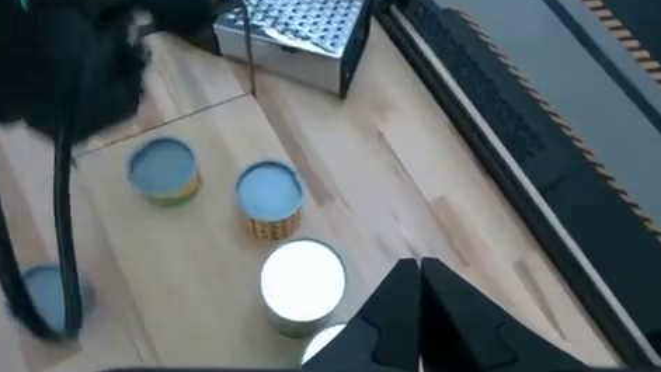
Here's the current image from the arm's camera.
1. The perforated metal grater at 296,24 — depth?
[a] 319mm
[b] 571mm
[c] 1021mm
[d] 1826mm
[b]
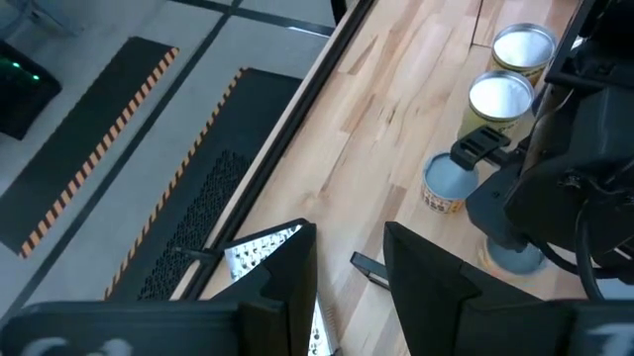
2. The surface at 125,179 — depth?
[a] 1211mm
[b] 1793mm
[b]
